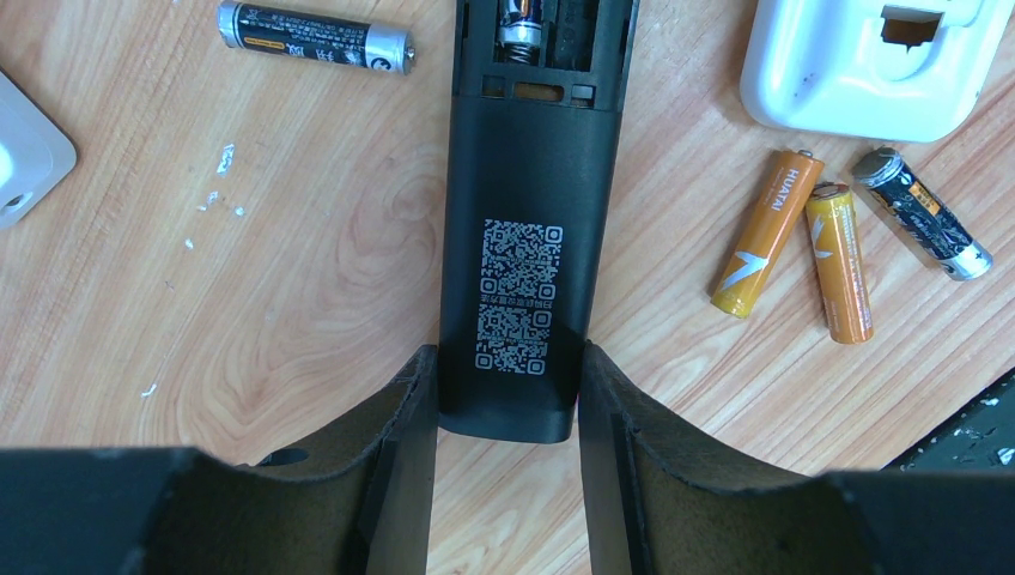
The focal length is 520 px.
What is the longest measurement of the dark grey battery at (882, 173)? 4.4 centimetres
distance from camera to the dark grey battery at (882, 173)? 12.2 centimetres
